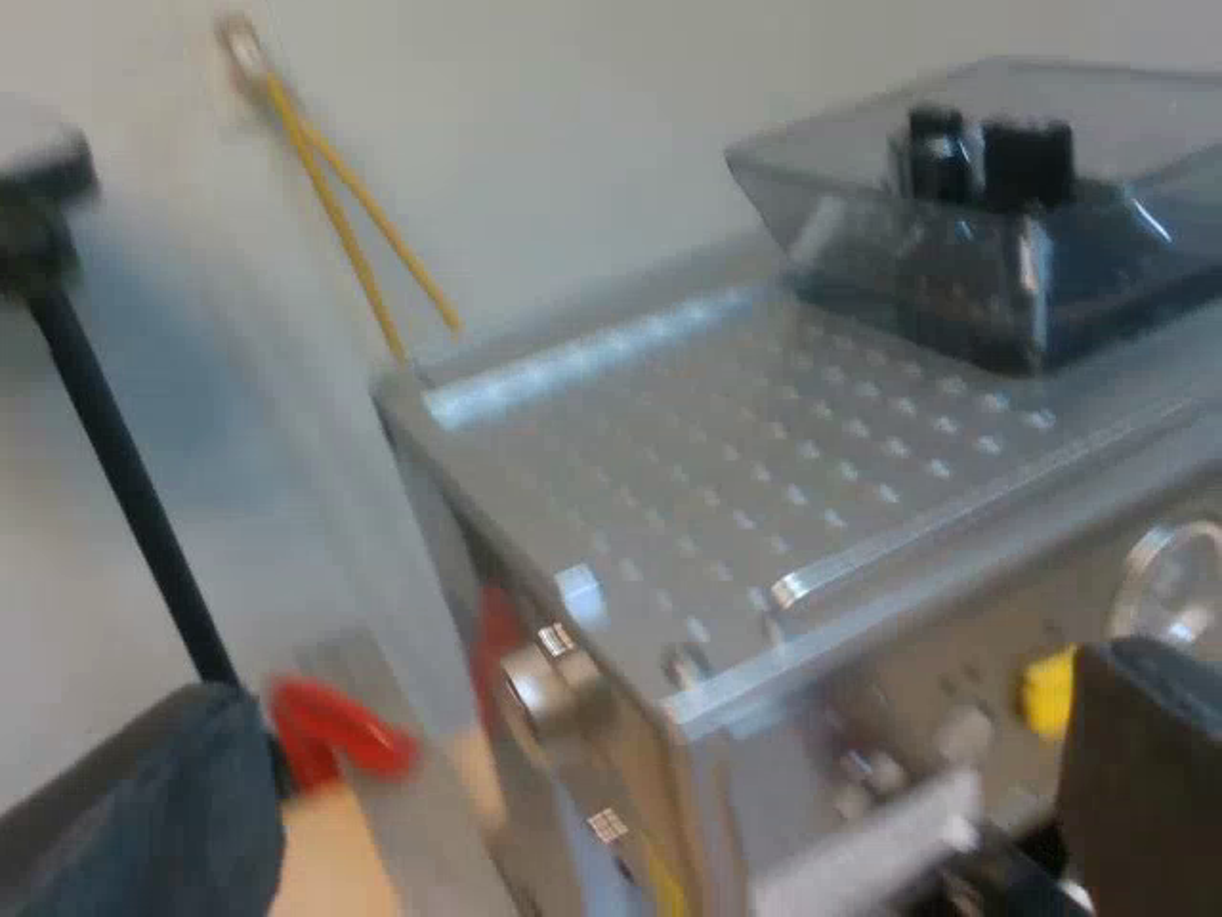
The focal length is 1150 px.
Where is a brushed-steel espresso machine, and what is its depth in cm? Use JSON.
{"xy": [812, 514], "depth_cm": 30.6}
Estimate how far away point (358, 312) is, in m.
1.039
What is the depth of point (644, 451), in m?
0.362
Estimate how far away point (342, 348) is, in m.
1.051
